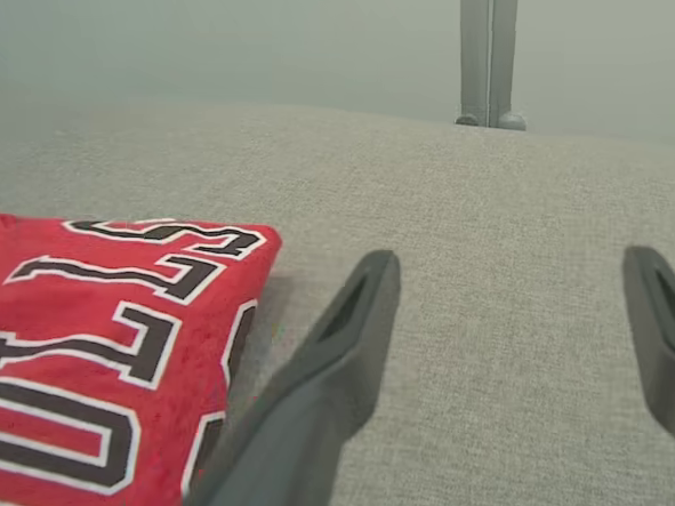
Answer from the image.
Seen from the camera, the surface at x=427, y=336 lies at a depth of 25.4 cm.
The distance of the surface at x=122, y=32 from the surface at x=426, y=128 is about 57.5 cm.
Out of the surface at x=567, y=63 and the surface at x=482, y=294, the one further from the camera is the surface at x=567, y=63.
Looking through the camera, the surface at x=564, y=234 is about 29.4 cm away.
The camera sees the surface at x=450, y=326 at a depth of 25.6 cm.
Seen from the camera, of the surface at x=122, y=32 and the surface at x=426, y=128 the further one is the surface at x=122, y=32.
